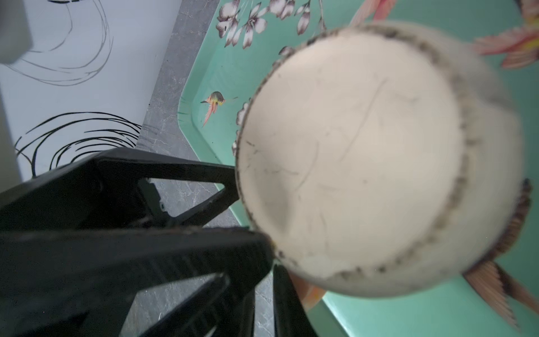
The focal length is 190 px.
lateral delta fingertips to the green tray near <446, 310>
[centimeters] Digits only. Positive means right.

9.7

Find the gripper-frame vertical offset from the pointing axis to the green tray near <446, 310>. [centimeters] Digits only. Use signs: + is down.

2.0

